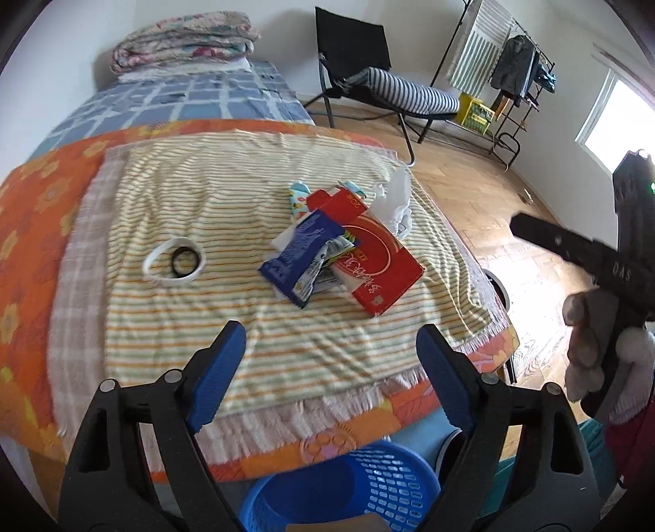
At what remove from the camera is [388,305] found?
0.264 metres

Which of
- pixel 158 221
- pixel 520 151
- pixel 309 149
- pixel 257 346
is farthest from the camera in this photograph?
pixel 520 151

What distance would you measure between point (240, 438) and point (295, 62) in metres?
1.908

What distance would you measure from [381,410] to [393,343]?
0.253ft

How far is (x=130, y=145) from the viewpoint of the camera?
328 mm

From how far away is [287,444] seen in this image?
176mm

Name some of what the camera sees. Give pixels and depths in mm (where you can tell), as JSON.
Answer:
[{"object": "striped towel", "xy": [204, 196], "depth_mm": 309}, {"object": "blue basket", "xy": [348, 487]}, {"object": "red carton", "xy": [377, 262], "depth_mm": 272}, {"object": "white tape ring", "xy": [174, 260]}, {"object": "blue wrapper", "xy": [298, 254], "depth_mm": 256}]

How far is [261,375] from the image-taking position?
205mm

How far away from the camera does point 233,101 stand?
63.4cm

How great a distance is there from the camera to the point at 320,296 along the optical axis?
0.894 ft

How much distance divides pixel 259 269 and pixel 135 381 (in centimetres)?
17.8

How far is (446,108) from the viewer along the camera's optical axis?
0.938m

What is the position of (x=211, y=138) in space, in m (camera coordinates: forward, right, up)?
(0.397, -0.220, 0.225)

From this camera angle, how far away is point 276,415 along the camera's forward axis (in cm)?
19.0

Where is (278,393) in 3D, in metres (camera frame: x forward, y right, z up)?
(0.201, -0.045, -0.122)

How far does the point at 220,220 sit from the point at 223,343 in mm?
237

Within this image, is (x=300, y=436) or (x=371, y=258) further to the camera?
(x=371, y=258)

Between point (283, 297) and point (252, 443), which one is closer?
point (252, 443)
